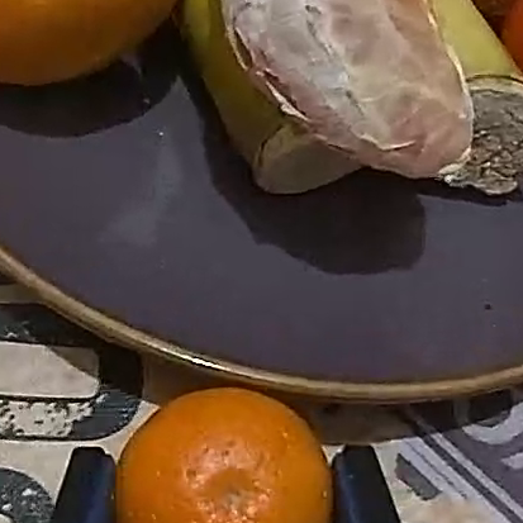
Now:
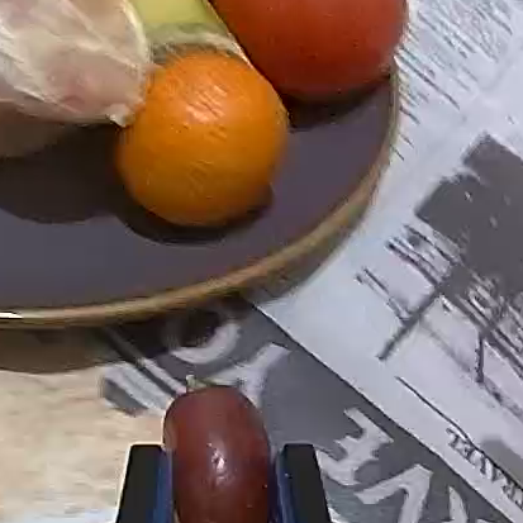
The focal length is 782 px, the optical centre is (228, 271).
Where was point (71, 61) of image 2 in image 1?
[414, 108]
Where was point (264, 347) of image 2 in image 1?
out of view
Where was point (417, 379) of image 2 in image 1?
out of view
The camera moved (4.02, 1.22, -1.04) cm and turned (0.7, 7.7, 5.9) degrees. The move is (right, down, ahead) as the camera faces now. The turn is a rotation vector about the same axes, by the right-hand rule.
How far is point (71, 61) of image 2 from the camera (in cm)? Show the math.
Match in image 1: (414, 108)
Lens distortion: too large to triangulate
Depth ≈ 14.1 cm
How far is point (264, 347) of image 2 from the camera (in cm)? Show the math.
Match in image 1: out of view, so can't triangulate
Depth ≈ 16.2 cm
